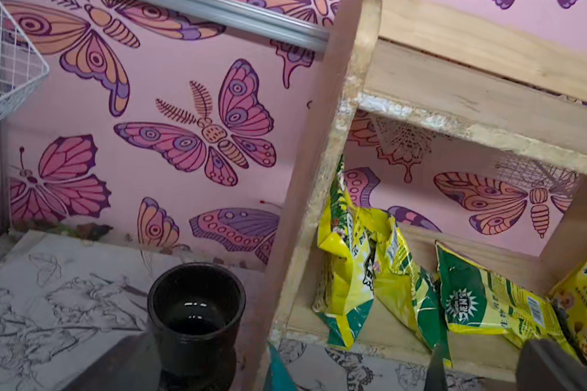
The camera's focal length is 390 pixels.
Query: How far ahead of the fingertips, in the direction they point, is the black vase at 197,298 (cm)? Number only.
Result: 24.4
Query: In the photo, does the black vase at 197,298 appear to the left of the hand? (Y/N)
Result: Y
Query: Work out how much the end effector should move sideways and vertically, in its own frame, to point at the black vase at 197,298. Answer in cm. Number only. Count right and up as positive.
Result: -15.5, -25.0
